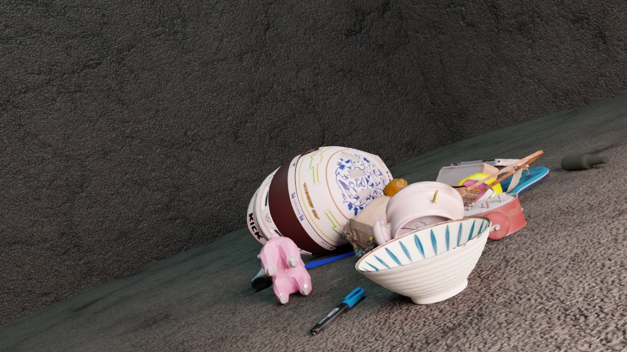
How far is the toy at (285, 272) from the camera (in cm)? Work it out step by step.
Opposite edges: (276, 233), (302, 294)
Physical span: about 11.7 cm
Span in pixels = sqrt((302 - 276)^2 + (294 - 233)^2) = 66 px
Focal length: about 550 px
Depth = focal length * physical span / span in pixels = 550 * 11.7 / 66 = 97.5 cm
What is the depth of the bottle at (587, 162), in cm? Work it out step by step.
Opposite edges: (560, 164), (608, 159)
Physical span: about 10.1 cm
Span in pixels = sqrt((608 - 560)^2 + (164 - 159)^2) = 48 px
Depth = focal length * physical span / span in pixels = 550 * 10.1 / 48 = 115.7 cm
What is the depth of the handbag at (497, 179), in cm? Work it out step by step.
Opposite edges: (458, 192), (543, 153)
Physical span: about 15.6 cm
Span in pixels = sqrt((543 - 458)^2 + (192 - 153)^2) = 94 px
Depth = focal length * physical span / span in pixels = 550 * 15.6 / 94 = 91.3 cm
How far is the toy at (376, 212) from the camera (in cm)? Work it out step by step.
Opposite edges: (345, 239), (407, 181)
Physical span: about 16.1 cm
Span in pixels = sqrt((407 - 345)^2 + (239 - 181)^2) = 85 px
Depth = focal length * physical span / span in pixels = 550 * 16.1 / 85 = 104.2 cm
